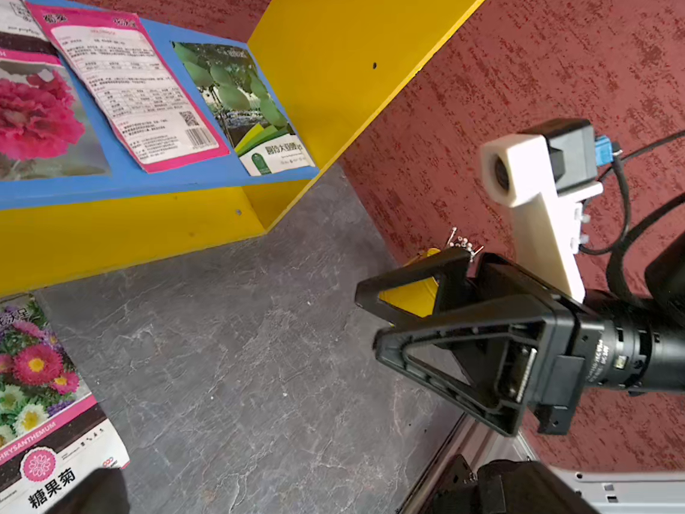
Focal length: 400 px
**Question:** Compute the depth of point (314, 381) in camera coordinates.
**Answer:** about 52.9 cm

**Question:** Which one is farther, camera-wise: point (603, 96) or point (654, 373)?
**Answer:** point (603, 96)

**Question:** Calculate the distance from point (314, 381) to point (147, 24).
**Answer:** about 43.7 cm

